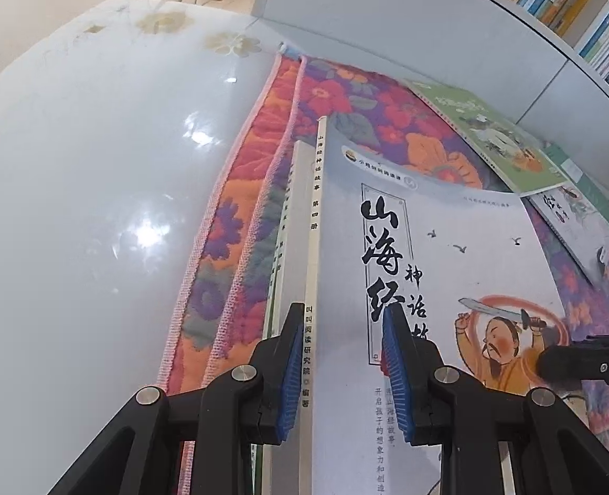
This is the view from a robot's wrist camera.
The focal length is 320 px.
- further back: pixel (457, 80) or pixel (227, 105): Pixel (457, 80).
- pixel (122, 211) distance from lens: 18 centimeters.
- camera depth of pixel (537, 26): 30 centimeters.
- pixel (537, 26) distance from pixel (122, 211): 56 centimeters.
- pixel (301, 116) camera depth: 25 centimeters.
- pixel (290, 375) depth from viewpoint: 9 centimeters.
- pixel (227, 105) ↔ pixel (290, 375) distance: 23 centimeters.
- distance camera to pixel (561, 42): 30 centimeters.
